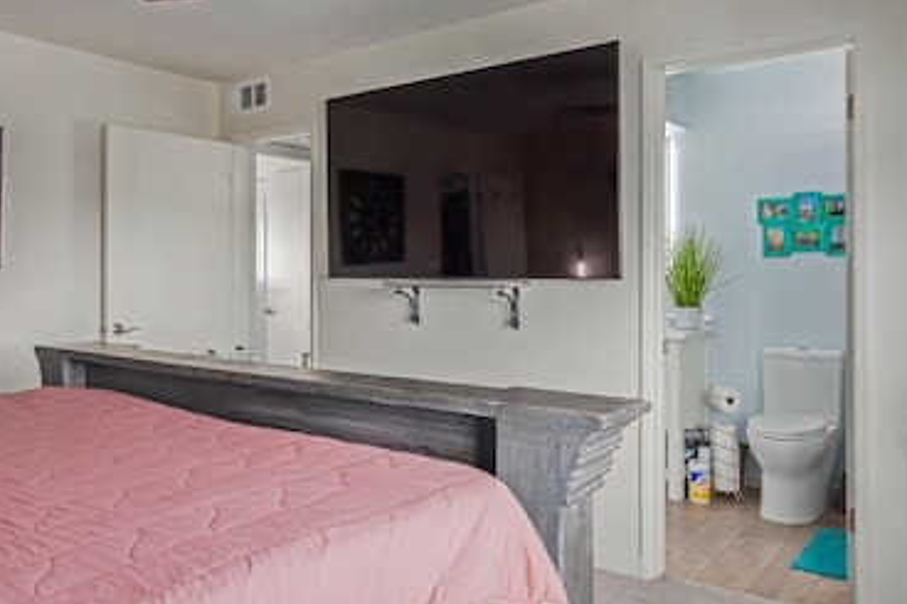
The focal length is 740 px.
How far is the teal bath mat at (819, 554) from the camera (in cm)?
316.0
